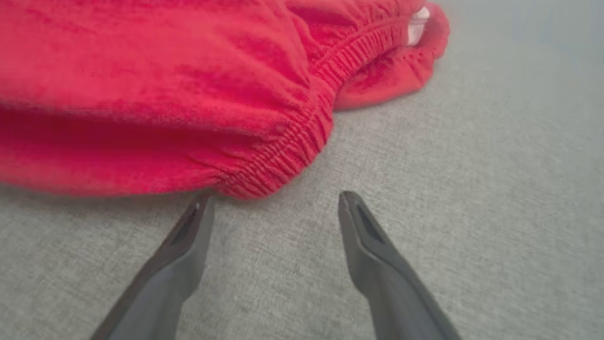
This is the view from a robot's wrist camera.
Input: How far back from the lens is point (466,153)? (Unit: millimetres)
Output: 152 mm.
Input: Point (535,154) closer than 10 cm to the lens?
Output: No.
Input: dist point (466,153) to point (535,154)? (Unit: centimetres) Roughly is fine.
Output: 4 cm.
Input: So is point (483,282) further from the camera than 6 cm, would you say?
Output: Yes.
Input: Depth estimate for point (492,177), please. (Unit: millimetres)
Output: 144 mm.
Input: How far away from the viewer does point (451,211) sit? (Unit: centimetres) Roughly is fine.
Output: 13 cm.
